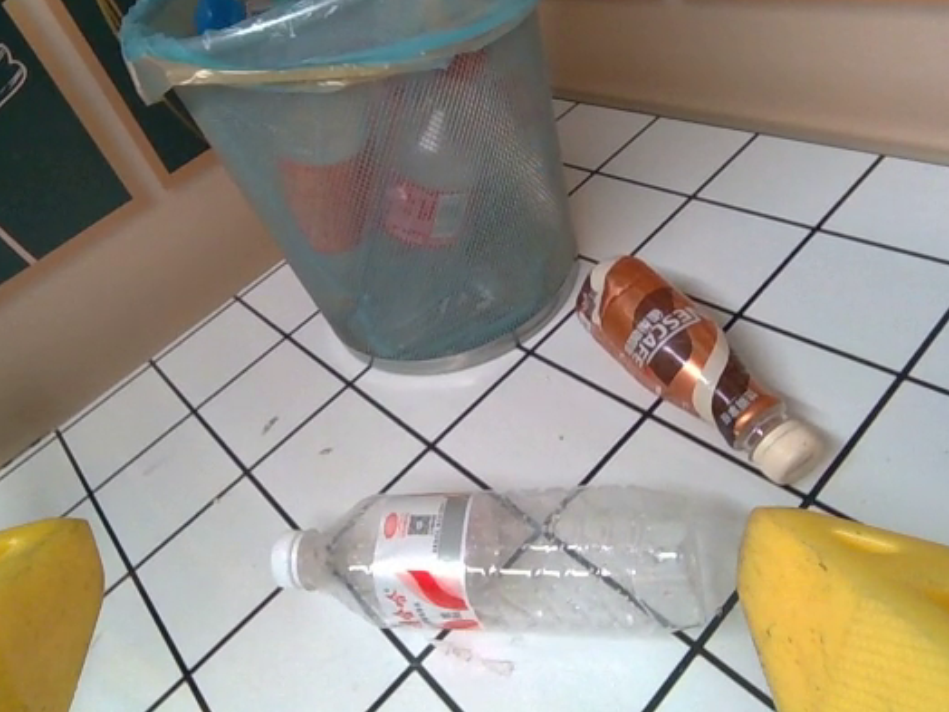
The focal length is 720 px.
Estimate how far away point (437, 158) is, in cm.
41.1
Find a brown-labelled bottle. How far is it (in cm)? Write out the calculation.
Pixel: (631, 308)
Edges: (590, 271), (805, 471)
Size in pixels = √((805 − 590)² + (471 − 271)²) = 294 px
True size ≈ 16.5 cm
Distance = focal length × true size ÷ size in pixels = 720 × 16.5 ÷ 294 = 40.4 cm
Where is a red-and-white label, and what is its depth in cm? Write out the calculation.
Pixel: (419, 562)
Edges: (418, 497), (428, 627)
Size in pixels = √((428 − 418)² + (627 − 497)²) = 130 px
True size ≈ 6.4 cm
Distance = focal length × true size ÷ size in pixels = 720 × 6.4 ÷ 130 = 35.4 cm
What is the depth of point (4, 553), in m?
0.079
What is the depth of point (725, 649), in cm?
33.1
